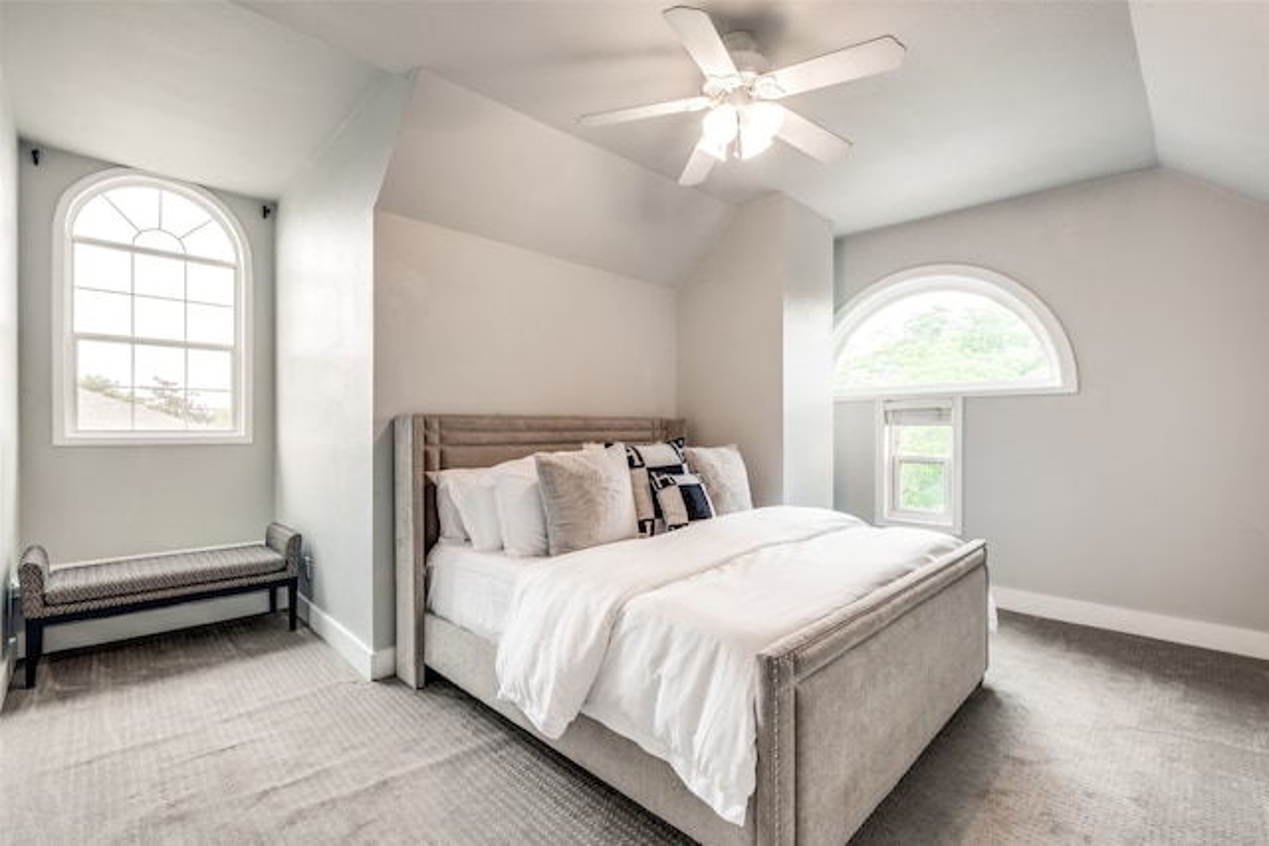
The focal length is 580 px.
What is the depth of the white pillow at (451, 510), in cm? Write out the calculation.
Opposite edges: (454, 469), (454, 542)
Physical size ≈ 35.1 cm
Size in the image = 542 − 469 = 73 px
Depth = focal length × physical size / size in the image = 580 × 35.1 / 73 = 278.9 cm
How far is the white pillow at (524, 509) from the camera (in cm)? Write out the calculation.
Opposite edges: (512, 472), (527, 557)
Physical size ≈ 37.5 cm
Size in the image = √((527 − 512)² + (557 − 472)²) = 86 px
Depth = focal length × physical size / size in the image = 580 × 37.5 / 86 = 252.9 cm
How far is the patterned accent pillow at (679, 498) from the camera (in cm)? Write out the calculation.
Opposite edges: (664, 473), (680, 528)
Physical size ≈ 28.4 cm
Size in the image = √((680 − 664)² + (528 − 473)²) = 57 px
Depth = focal length × physical size / size in the image = 580 × 28.4 / 57 = 289.0 cm
